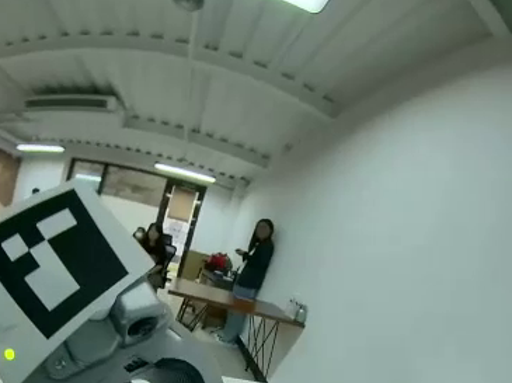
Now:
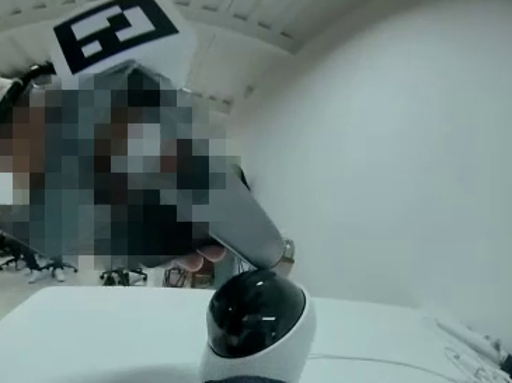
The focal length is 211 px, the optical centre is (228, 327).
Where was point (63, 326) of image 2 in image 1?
out of view
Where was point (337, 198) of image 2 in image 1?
[356, 274]
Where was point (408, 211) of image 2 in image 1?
[425, 301]
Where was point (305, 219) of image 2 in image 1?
[321, 288]
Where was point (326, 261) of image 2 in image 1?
[336, 335]
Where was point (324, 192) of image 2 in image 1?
[344, 266]
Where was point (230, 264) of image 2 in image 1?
[243, 315]
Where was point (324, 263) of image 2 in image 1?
[334, 336]
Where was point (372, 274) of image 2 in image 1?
[379, 358]
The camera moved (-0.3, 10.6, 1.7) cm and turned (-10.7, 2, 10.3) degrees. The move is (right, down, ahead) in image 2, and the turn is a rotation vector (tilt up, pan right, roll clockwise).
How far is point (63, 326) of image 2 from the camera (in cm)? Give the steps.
Same point in image 1: out of view, so can't triangulate
Depth by eye: about 23.9 cm
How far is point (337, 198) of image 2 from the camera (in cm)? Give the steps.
Same point in image 1: (356, 274)
Lens distortion: too large to triangulate
Depth by eye: about 101.8 cm
